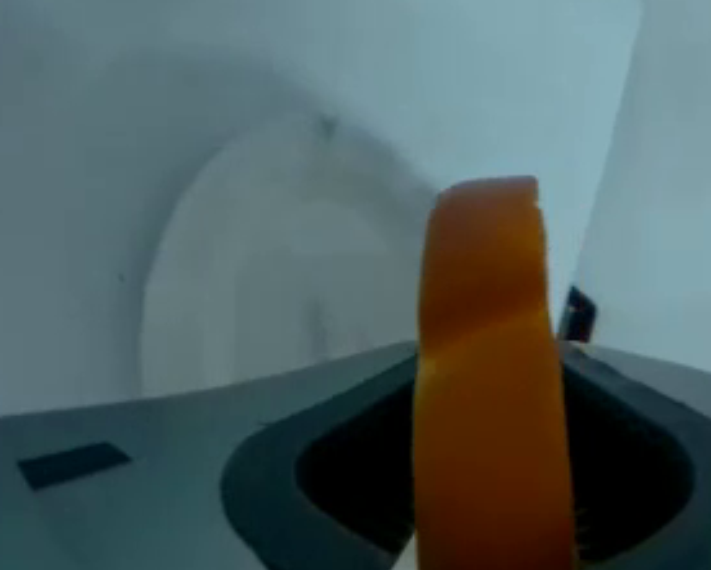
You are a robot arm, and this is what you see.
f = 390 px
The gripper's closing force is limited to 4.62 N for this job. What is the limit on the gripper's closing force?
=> 4.62 N
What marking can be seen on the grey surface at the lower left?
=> A dark four-sided patch
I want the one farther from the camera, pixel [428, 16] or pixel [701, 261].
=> Pixel [701, 261].
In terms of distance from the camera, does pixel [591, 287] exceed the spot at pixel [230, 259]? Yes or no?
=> Yes.
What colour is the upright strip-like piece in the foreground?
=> It is orange.
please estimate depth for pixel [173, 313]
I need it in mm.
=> 135 mm.
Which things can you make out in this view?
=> An orange upright piece, a grey surface with a dark opening, a pale round shape, and a small dark object
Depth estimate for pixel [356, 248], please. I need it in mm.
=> 153 mm.
